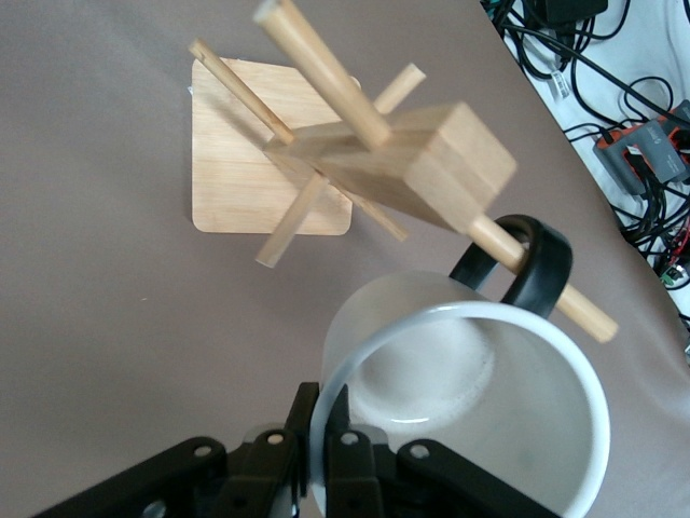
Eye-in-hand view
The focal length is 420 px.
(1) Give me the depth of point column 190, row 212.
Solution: 40.9 cm
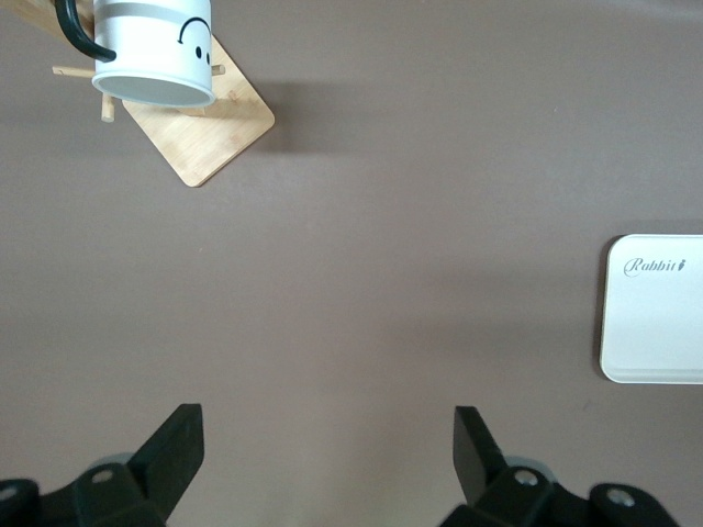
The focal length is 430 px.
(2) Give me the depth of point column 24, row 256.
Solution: 63.3 cm
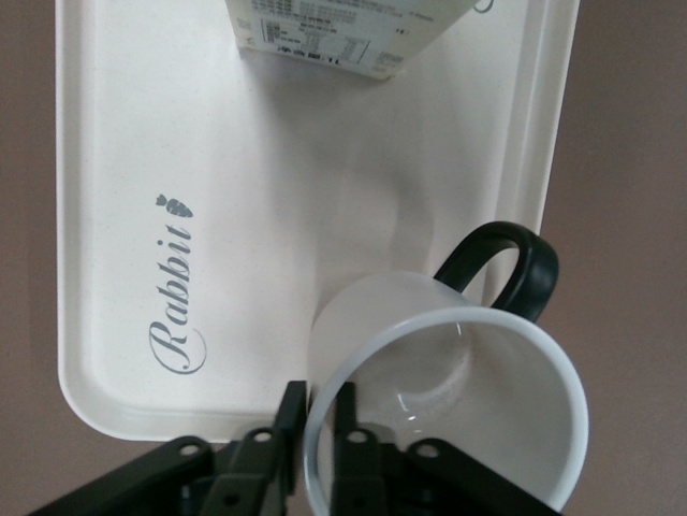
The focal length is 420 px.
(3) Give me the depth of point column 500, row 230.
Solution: 16.4 cm
